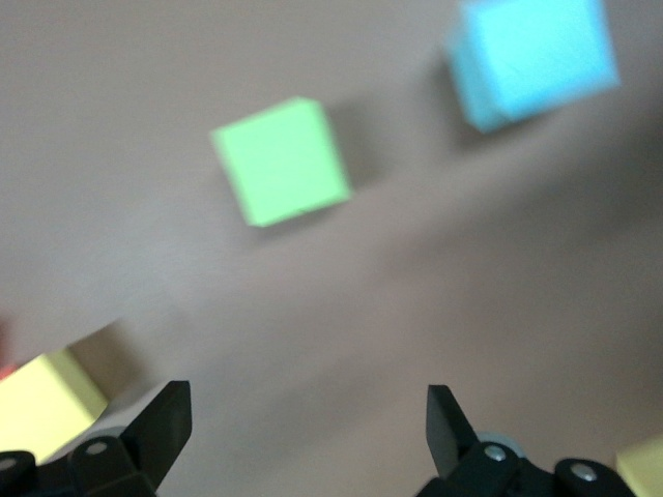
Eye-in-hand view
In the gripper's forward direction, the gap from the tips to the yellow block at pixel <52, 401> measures 12.0 cm.
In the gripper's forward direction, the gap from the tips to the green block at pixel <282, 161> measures 8.0 cm.
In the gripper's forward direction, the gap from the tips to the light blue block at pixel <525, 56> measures 5.6 cm.
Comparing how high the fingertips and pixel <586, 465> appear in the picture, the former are higher.
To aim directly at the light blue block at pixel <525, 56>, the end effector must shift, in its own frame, up.
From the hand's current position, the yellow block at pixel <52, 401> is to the left.
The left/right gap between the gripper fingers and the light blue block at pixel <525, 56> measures 10.9 cm right.
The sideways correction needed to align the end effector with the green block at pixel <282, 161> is 2.0 cm left.
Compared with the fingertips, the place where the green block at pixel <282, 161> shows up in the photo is higher.
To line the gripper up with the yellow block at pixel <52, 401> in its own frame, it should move 19.5 cm left and 5.6 cm down.
